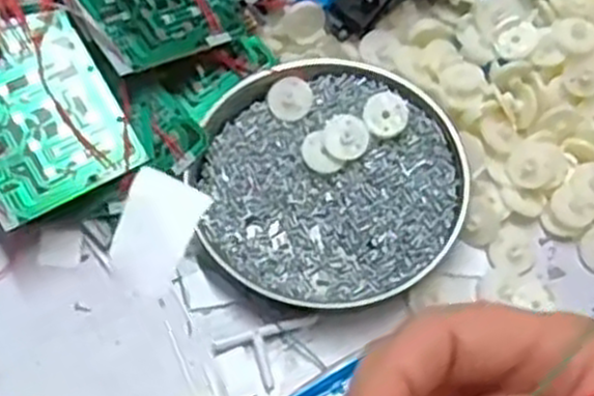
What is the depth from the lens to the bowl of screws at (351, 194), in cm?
41.8
